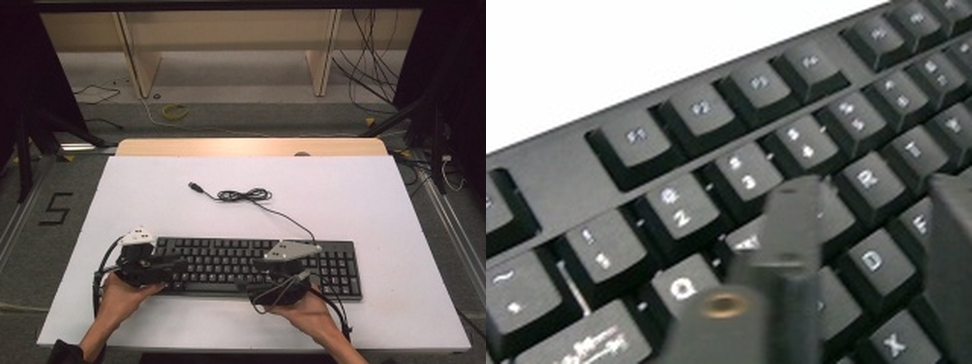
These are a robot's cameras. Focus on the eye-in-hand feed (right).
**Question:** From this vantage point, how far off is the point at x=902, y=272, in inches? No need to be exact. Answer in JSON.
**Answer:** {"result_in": 5}

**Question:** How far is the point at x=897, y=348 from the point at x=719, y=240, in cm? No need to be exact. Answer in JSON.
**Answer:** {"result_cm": 5}

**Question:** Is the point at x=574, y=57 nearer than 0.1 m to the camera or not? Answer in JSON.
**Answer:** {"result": false}

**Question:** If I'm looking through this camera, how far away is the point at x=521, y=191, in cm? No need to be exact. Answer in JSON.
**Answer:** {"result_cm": 13}

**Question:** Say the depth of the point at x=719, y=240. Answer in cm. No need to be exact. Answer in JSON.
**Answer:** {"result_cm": 13}

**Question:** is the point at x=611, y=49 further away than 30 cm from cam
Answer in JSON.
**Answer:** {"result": false}

